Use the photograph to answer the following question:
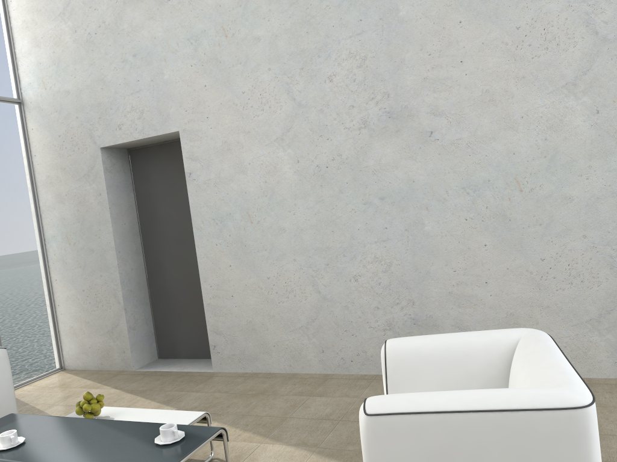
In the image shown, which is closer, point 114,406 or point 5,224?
point 114,406

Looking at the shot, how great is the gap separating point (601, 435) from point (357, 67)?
108 inches

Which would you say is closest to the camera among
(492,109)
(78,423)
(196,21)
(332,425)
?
(78,423)

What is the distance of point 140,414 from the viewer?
10.0 feet

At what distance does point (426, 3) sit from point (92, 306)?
397cm

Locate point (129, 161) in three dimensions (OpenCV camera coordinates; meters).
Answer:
(-1.75, -0.68, 5.23)

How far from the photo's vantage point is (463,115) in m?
3.60

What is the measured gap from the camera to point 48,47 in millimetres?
5034

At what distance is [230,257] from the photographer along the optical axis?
446cm

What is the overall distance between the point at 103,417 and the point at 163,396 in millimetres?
1103

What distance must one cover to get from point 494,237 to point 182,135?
2636 millimetres

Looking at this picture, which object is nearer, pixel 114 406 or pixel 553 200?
pixel 553 200

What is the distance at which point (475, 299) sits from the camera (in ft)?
12.1

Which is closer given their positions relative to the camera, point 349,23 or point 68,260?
point 349,23

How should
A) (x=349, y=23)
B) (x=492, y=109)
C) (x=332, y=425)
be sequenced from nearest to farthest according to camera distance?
1. (x=332, y=425)
2. (x=492, y=109)
3. (x=349, y=23)

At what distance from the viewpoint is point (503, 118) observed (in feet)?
11.5

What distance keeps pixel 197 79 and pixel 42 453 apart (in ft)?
9.94

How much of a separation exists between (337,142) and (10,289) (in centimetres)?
337

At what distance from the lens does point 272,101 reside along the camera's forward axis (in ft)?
13.6

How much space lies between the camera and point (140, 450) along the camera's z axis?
7.57 feet

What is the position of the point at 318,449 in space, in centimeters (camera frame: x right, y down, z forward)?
(5, 121, 295)

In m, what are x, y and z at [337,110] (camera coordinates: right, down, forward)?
(0.22, -0.89, 3.95)

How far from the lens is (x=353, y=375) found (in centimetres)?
408
